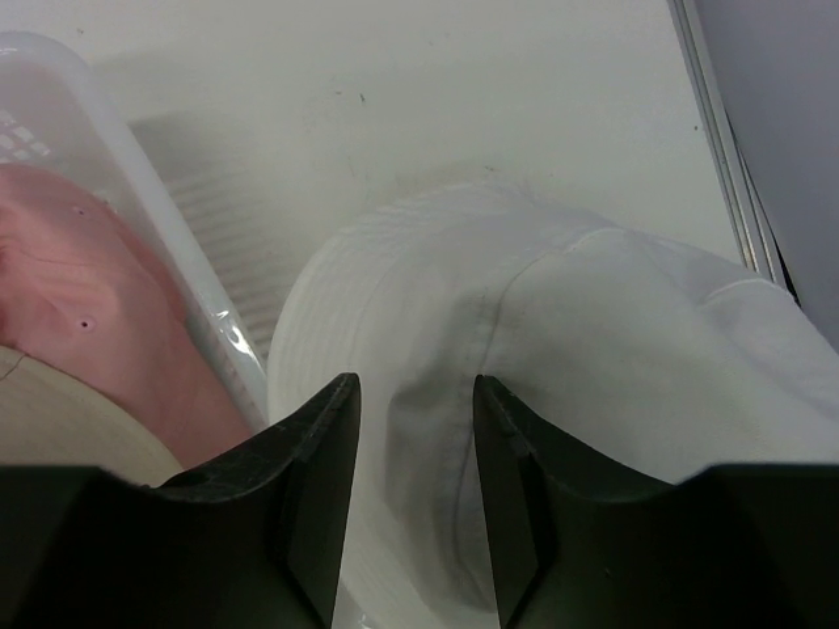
In a depth map where nearer surfaces are rendered brighter, which of the beige hat @ (57, 419) or the whitish soft fabric hat @ (669, 357) would appear brighter?
=> The whitish soft fabric hat.
To slide the whitish soft fabric hat @ (669, 357) toward the centre of the photo, which side of it should I push, right or left?
=> Right.
If the wrist camera rolled 180 degrees about its lens axis, on which side of the whitish soft fabric hat @ (669, 357) would the beige hat @ (57, 419) appear, right or left?
=> Right.
If the camera were level and pointing due south, would the beige hat @ (57, 419) be toward the west or east?
=> East.
